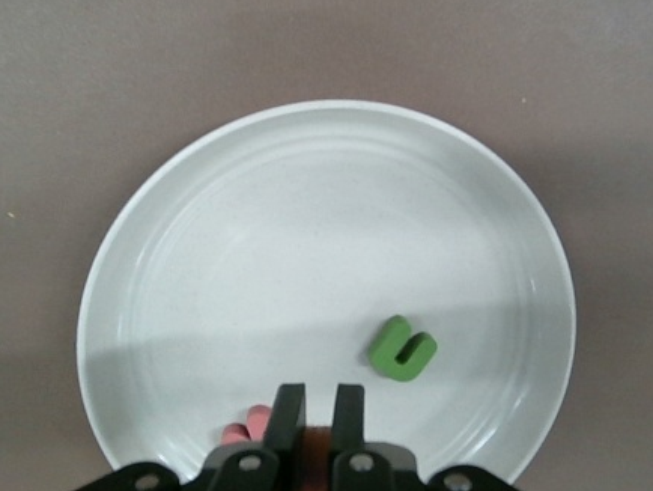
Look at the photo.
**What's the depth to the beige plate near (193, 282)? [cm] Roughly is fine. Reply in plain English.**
Roughly 24 cm.

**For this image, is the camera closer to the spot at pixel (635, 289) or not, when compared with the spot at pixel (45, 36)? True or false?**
false

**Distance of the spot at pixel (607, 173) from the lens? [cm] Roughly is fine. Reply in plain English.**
Its depth is about 25 cm.

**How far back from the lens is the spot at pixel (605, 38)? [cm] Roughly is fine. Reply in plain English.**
It's roughly 24 cm from the lens.

